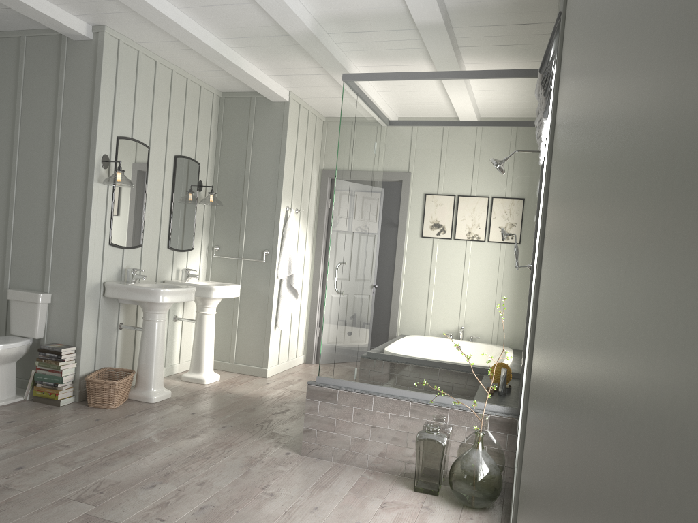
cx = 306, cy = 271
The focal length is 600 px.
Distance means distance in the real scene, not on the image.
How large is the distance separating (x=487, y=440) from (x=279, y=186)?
3294mm

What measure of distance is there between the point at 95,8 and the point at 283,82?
1880mm

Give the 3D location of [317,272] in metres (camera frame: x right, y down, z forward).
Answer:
(0.12, 0.01, 6.76)

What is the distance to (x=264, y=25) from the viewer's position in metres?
4.13

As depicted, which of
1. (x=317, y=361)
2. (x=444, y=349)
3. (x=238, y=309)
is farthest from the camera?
(x=317, y=361)

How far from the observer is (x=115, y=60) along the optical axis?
14.9 ft

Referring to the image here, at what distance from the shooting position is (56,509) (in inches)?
107

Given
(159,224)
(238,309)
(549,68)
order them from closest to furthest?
(549,68)
(159,224)
(238,309)

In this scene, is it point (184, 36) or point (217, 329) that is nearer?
point (184, 36)

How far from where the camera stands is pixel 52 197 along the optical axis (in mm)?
4556

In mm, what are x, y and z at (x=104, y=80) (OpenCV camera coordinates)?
(-1487, -1406, 4434)

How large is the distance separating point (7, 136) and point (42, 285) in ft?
4.00

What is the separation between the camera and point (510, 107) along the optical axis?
334cm

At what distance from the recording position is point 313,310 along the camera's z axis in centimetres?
677

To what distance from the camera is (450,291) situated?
136 inches

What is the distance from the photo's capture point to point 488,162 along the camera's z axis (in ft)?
11.1

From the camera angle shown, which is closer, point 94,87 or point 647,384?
point 647,384

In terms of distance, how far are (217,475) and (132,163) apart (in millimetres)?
2653

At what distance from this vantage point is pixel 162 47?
4778 mm

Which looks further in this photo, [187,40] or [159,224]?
[159,224]

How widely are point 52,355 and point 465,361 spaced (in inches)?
113

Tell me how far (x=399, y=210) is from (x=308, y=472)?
1.61m

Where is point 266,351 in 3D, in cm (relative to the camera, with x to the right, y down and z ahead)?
(-40, 79, 588)
